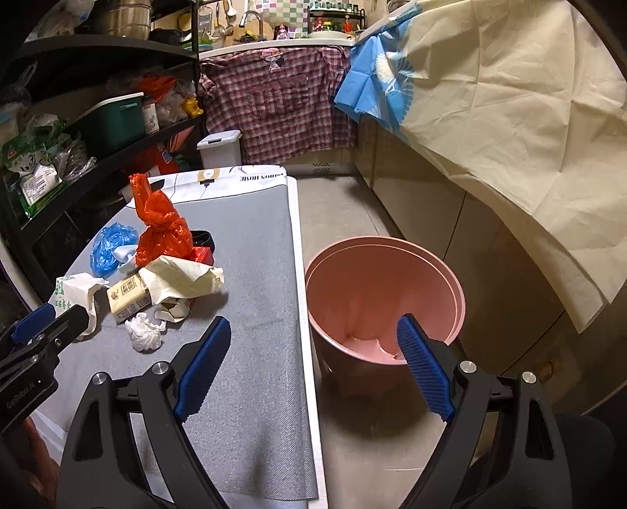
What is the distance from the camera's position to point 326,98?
1045mm

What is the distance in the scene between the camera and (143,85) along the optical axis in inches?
21.73

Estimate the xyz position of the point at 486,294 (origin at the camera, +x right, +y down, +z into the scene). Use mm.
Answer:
(314, 68, 350)

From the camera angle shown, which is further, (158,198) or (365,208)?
(365,208)

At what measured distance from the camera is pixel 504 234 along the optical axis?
0.293 meters

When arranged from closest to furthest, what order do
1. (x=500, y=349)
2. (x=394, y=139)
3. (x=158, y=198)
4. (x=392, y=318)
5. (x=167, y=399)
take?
1. (x=167, y=399)
2. (x=158, y=198)
3. (x=500, y=349)
4. (x=392, y=318)
5. (x=394, y=139)

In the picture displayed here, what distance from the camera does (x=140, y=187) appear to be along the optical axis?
0.233m

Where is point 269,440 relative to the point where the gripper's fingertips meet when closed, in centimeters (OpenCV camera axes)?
(-3.5, 11.0, 1.9)

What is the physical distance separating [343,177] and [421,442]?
133.0 cm

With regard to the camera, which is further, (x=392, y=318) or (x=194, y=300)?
(x=392, y=318)

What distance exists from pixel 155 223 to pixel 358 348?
1.647 ft

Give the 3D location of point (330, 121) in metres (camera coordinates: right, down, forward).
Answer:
(0.091, -0.706, 1.117)

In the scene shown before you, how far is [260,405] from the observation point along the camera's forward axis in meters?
0.172

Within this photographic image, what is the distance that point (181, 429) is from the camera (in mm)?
46

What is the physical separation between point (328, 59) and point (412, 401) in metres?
1.387

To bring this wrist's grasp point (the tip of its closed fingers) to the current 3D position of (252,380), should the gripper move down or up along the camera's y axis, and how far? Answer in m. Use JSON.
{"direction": "down", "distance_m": 0.074}

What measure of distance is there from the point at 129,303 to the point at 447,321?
17.74 inches

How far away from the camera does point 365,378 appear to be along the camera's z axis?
305 mm

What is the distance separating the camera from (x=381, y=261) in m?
0.441

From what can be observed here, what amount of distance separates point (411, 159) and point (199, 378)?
2.299 feet

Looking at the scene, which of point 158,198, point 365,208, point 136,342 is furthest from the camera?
point 365,208

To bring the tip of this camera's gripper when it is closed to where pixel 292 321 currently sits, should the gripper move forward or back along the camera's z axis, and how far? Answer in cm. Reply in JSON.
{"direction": "forward", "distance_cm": 10.2}

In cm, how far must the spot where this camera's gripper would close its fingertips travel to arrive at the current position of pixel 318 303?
28.7

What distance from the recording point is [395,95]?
49.7cm

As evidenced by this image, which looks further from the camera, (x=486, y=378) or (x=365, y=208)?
(x=365, y=208)

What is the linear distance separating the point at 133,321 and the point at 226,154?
0.994 metres

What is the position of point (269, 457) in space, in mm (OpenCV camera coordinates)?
(-34, 156, 136)
